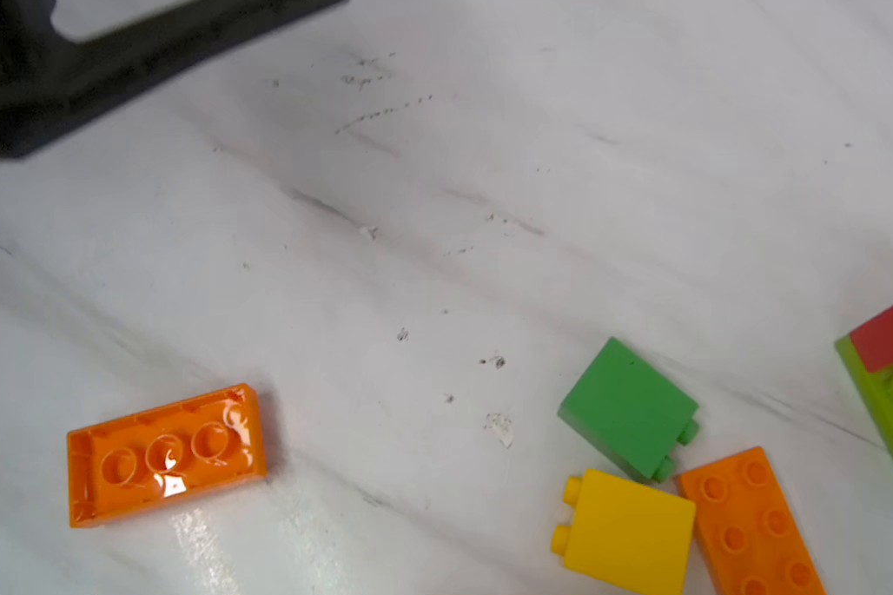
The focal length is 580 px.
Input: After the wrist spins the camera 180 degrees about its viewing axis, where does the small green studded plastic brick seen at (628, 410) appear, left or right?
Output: left
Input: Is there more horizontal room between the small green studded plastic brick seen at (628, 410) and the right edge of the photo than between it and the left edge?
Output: no
